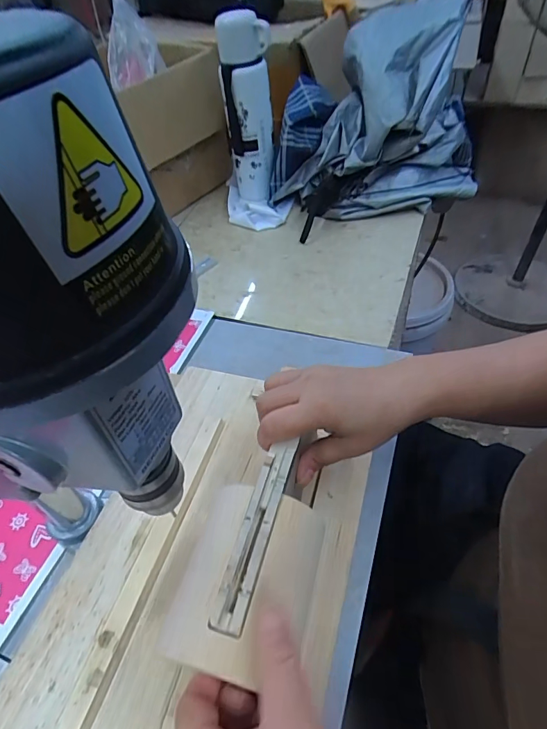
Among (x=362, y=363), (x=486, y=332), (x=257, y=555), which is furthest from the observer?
(x=486, y=332)

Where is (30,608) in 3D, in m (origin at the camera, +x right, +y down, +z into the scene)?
(-0.200, 0.201, 0.343)

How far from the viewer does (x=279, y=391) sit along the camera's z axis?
310mm

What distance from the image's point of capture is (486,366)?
305 mm

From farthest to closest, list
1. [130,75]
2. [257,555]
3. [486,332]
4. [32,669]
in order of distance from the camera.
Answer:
[486,332], [130,75], [32,669], [257,555]

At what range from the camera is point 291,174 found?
68.0 centimetres

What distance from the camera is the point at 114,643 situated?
28.7 centimetres

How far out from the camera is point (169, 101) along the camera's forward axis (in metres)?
0.654

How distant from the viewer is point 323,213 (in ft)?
2.215

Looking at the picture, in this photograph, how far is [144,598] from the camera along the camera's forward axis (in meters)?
0.308

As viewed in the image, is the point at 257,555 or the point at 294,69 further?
the point at 294,69

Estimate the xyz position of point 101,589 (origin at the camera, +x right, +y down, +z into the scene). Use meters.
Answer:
(-0.131, 0.171, 0.317)

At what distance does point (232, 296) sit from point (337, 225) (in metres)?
0.223

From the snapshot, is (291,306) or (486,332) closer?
(291,306)

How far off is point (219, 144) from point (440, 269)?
633 mm

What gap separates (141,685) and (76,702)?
4.1cm

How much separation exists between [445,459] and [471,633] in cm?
20.8

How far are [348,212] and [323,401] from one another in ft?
1.587

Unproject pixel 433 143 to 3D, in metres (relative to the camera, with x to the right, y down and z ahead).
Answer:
(0.255, -0.353, 0.675)

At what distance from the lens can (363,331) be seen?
52.0cm

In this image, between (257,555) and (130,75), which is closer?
(257,555)

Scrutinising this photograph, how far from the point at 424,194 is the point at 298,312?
12.67 inches

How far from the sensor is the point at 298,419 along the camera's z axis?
0.284m
